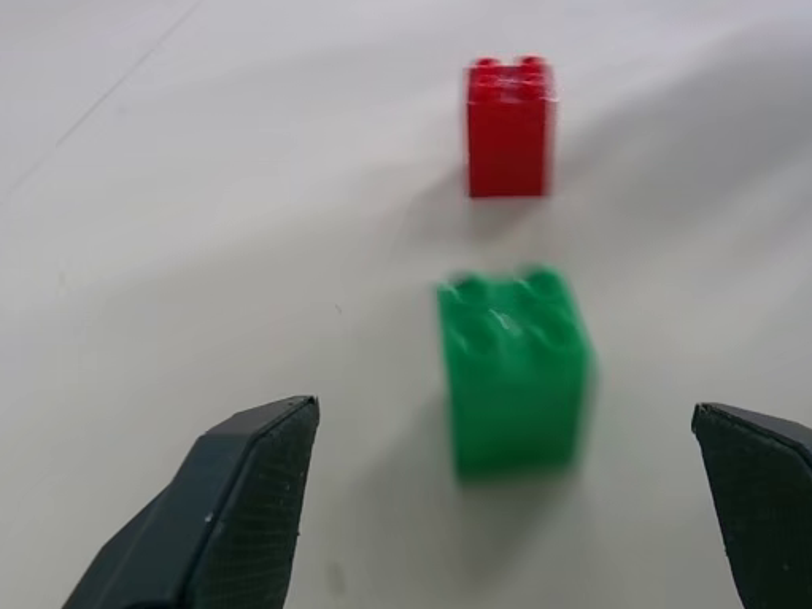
Q1. Image question: is the green cube at (x=514, y=336) up or down from the red cube at (x=510, y=97)?
[A] down
[B] up
A1. [A] down

Q2. relative to the camera, is the red cube at (x=510, y=97) farther or closer than the green cube at (x=514, y=336)?
[A] closer
[B] farther
A2. [B] farther

Q3. Is the 0.019 metres finger gap too small to fit the red cube at (x=510, y=97)?
[A] No
[B] Yes
A3. [B] Yes

Q4. Is the green cube at (x=514, y=336) thinner than 0.052 metres in width?
[A] No
[B] Yes
A4. [B] Yes

